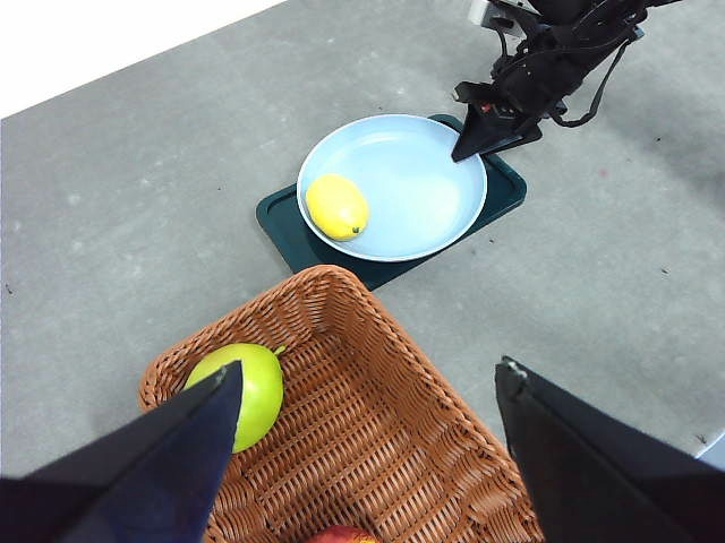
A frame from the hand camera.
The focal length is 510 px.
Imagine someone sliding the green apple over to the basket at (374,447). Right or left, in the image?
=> right
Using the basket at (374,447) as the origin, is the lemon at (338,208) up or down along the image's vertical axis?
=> up
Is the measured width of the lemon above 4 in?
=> no
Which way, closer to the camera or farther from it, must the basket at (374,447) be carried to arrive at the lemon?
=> farther
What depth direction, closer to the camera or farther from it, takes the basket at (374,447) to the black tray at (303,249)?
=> farther
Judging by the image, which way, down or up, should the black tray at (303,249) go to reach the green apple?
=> down
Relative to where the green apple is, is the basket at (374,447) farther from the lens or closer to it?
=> closer
